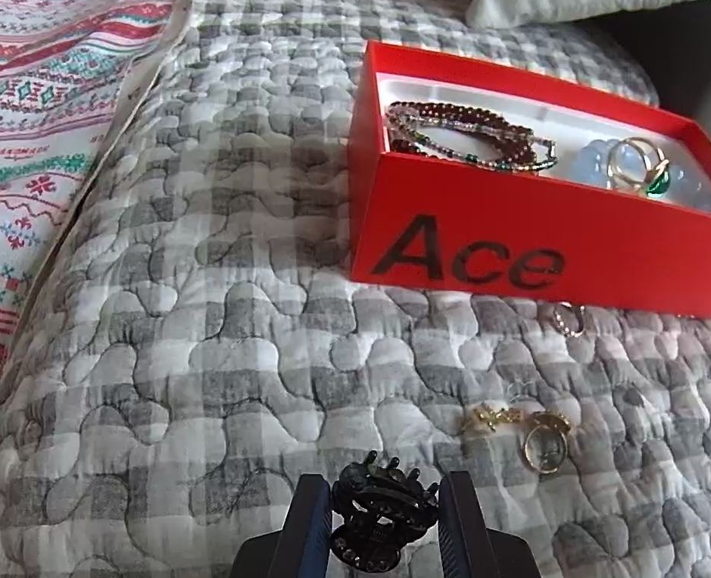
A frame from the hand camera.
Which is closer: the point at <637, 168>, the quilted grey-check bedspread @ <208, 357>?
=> The quilted grey-check bedspread @ <208, 357>
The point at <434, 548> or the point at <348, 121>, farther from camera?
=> The point at <348, 121>
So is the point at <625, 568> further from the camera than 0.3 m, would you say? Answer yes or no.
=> No
